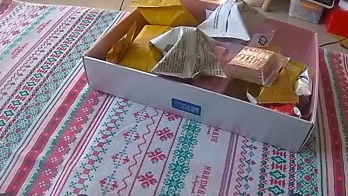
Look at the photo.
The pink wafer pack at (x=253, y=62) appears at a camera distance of 286 millimeters.
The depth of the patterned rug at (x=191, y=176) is 270 millimeters.
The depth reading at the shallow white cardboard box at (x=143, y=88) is 308 millimeters.
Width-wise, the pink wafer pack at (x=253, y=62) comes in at 50 millimeters.
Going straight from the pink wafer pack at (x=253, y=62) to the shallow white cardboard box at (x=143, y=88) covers 116 millimeters.
